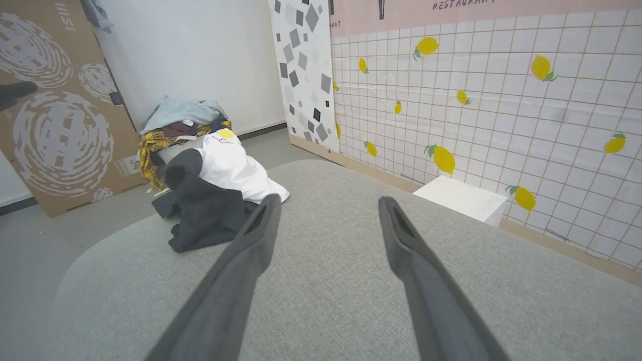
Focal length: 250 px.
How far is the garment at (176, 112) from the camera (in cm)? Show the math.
True size ≈ 38.9 cm
Edge pixels: (149, 117), (219, 105)
Size in the image = √((219 − 149)² + (117 − 105)²) = 71 px
Distance from the camera = focal length × true size / size in the image = 250 × 38.9 / 71 = 137.0 cm
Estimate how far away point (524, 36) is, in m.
0.584
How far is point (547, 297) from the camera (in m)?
0.222
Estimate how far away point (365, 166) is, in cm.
123.3
